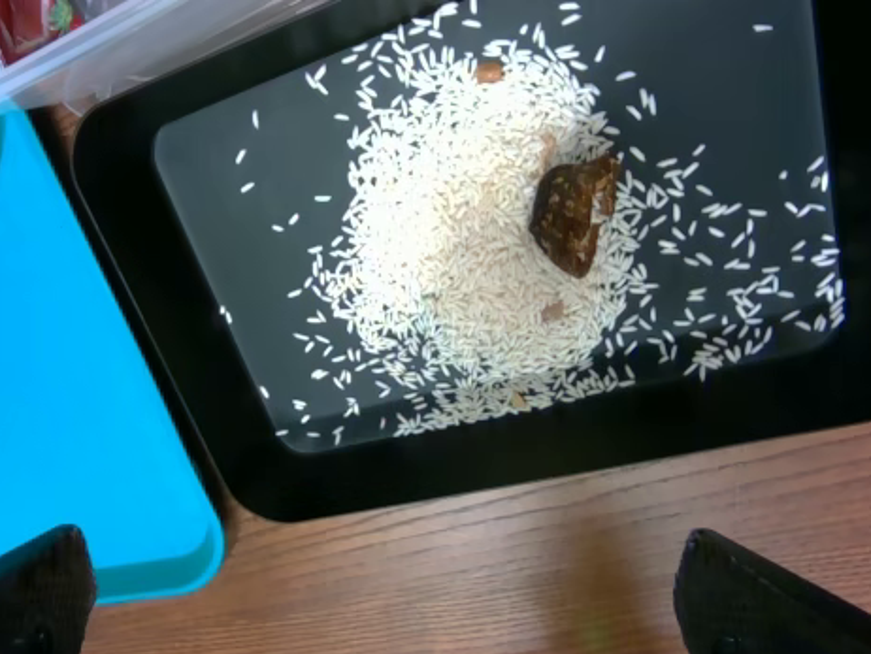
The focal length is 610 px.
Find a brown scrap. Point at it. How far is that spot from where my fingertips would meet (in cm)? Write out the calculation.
Where the fingertips would meet: pixel (379, 561), depth ~ 9.5 cm
Brown scrap: pixel (577, 189), depth ~ 21.3 cm
Ahead = object depth - fingertip depth = 21.3 - 9.5 = 11.8 cm
Right of the fingertips ~ 6.9 cm
Down from the fingertips ~ -8.6 cm
Total distance = sqrt(ahead**2 + right**2 + down**2) = sqrt(11.8**2 + 6.9**2 + (-8.6)**2) = 16.1 cm
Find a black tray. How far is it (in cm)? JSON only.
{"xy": [836, 383], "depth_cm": 23.4}
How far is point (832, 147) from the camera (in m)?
0.212
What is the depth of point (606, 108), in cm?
22.0
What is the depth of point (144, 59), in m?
0.208
